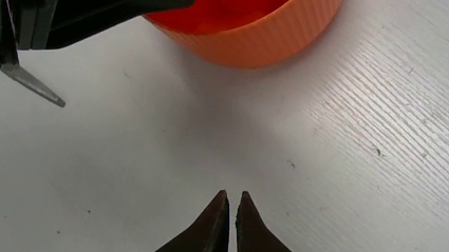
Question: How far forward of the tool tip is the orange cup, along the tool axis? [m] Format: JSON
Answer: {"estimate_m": 0.125}

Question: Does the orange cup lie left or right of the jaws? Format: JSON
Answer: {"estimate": "right"}

